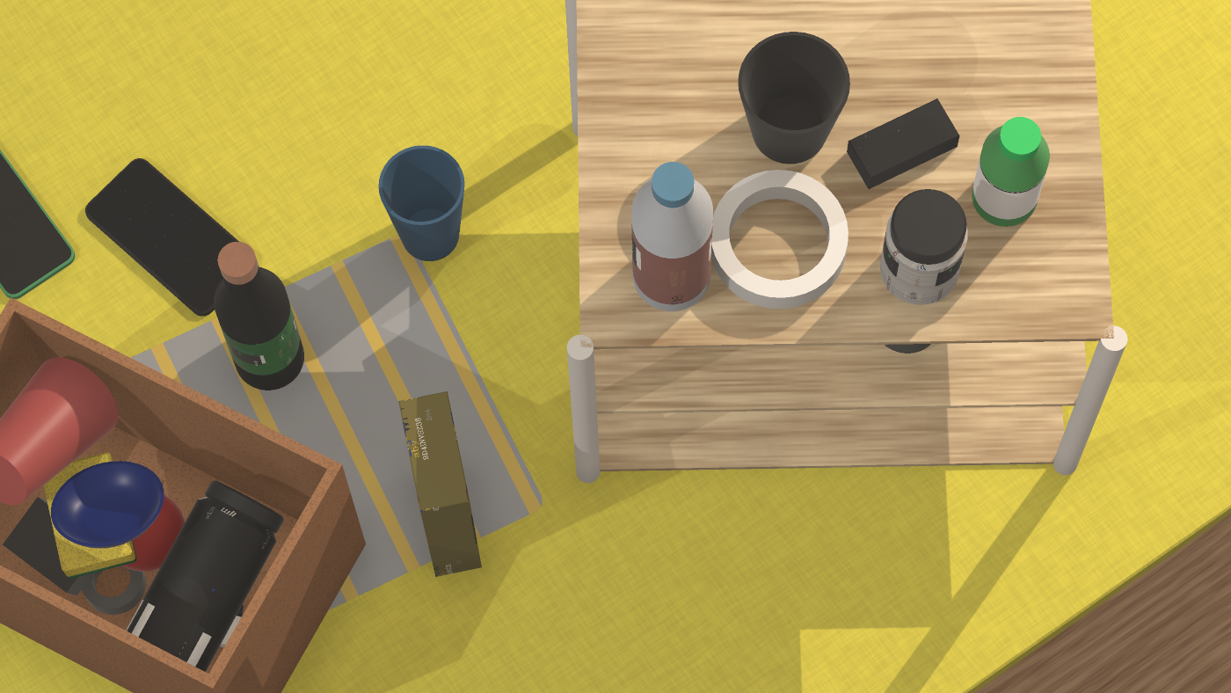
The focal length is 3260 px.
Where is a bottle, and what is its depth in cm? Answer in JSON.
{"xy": [257, 320], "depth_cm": 263.3}
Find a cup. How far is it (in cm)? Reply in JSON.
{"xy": [424, 200], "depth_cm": 281.0}
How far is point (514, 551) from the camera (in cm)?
272.5
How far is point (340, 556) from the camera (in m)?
2.661
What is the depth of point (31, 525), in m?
2.674
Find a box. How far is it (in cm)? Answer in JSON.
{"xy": [440, 483], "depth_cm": 254.6}
